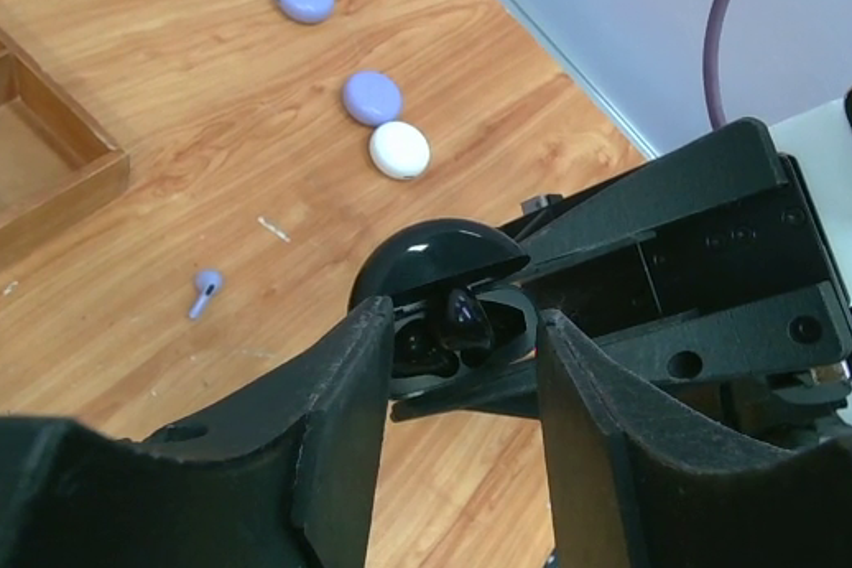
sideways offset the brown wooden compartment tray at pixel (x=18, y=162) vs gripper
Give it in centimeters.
Roughly 27.2 cm to the left.
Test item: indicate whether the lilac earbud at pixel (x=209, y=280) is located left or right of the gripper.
Left, I think.
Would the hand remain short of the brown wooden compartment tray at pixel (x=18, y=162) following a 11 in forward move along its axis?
nope
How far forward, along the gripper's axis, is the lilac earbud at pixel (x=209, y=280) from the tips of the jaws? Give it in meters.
Roughly 0.152 m ahead of the tips.
